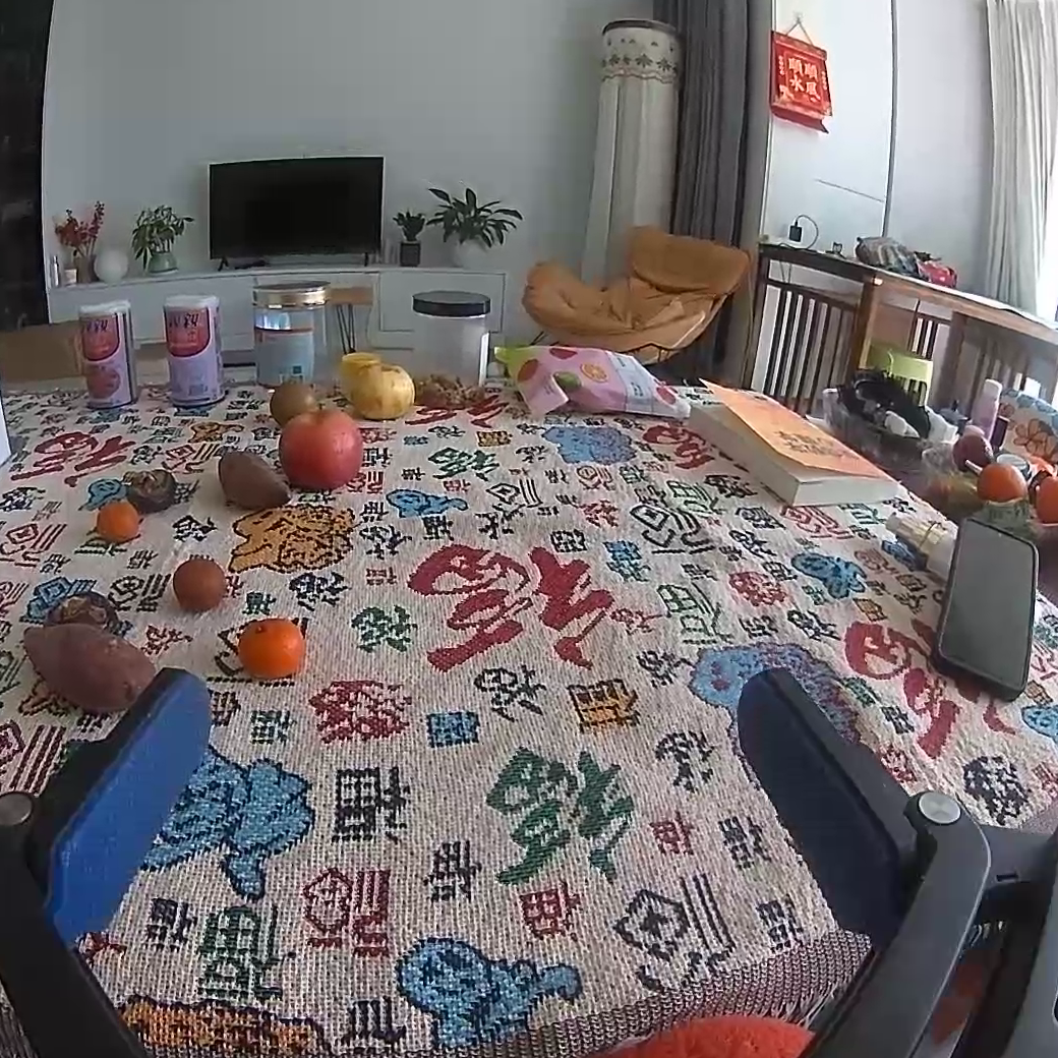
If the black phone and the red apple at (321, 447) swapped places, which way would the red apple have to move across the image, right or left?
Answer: Right
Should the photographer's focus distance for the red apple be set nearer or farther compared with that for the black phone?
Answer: Farther
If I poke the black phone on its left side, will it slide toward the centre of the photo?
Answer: No
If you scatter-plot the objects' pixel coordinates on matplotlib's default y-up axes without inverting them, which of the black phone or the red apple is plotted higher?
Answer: The black phone
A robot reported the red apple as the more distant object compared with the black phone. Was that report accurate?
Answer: Yes
